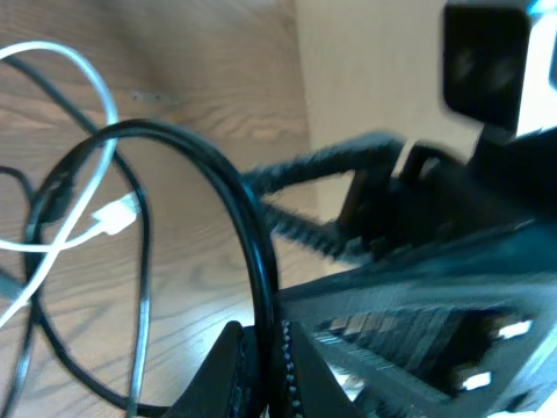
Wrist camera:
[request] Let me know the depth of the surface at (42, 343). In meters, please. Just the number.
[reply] 0.325
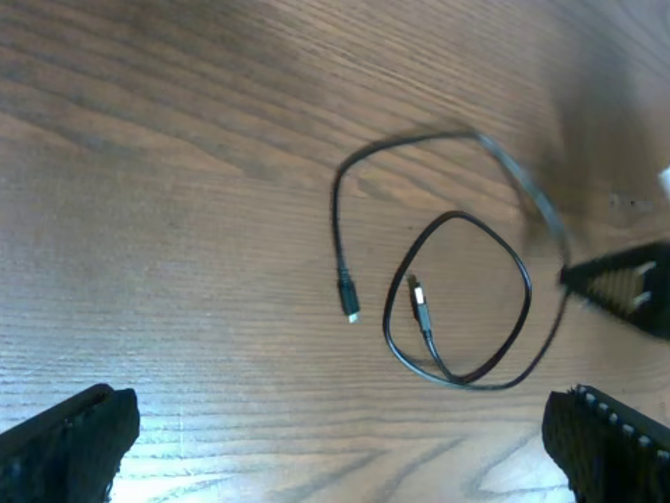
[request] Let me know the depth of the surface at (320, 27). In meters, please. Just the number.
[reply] 0.296
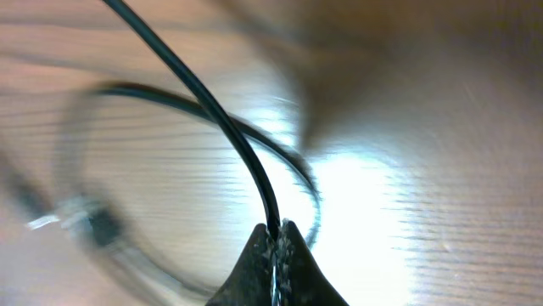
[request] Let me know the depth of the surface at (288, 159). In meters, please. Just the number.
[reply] 0.122
